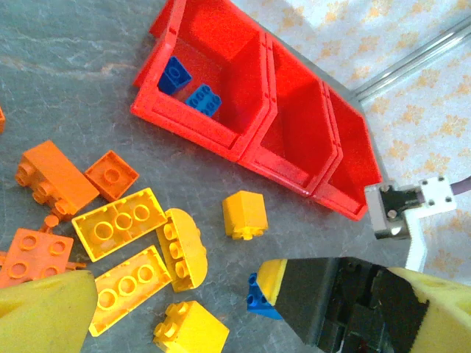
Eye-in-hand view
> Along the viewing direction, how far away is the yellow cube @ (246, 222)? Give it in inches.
11.0in
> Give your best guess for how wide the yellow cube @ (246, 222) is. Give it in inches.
1.7in
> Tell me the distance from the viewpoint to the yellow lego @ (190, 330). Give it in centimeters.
20.1cm
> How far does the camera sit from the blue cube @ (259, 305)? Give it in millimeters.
253mm
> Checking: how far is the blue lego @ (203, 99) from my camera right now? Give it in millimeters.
320mm
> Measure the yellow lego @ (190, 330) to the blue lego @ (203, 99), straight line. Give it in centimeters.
22.7cm
